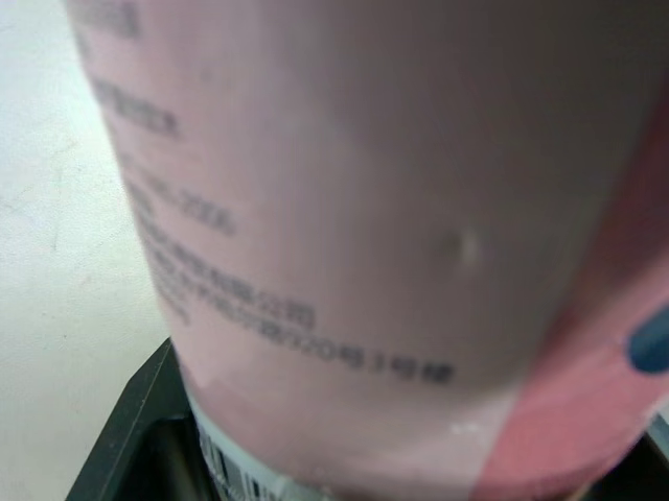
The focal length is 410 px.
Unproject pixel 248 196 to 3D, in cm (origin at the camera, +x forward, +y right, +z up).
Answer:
(6.0, -1.3, 0.8)

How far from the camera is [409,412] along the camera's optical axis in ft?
0.273

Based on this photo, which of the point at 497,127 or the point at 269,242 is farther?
the point at 269,242

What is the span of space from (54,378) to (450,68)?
0.110 m

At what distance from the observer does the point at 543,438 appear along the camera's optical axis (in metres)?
0.046

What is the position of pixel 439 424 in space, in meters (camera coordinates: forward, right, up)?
(0.083, 0.021, -0.036)

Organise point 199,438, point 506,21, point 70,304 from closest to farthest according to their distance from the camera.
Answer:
point 506,21, point 199,438, point 70,304

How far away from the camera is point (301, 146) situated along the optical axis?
51 millimetres

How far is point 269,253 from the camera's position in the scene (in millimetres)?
84

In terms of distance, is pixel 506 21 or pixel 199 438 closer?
pixel 506 21

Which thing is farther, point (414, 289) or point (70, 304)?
point (70, 304)

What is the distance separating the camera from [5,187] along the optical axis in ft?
0.353

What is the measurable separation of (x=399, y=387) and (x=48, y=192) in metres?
0.105

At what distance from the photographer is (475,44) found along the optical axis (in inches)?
1.78

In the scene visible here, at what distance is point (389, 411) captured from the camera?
0.083 metres

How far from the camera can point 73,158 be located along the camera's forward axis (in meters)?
0.115

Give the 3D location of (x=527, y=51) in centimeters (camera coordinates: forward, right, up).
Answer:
(4.5, 2.1, 2.2)

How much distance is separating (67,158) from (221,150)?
0.079 meters

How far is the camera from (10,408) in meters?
0.093

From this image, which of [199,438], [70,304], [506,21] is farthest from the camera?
[70,304]

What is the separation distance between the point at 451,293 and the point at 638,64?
3.4cm

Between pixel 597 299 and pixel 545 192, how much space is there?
56 mm

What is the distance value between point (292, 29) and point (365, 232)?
1.13 inches
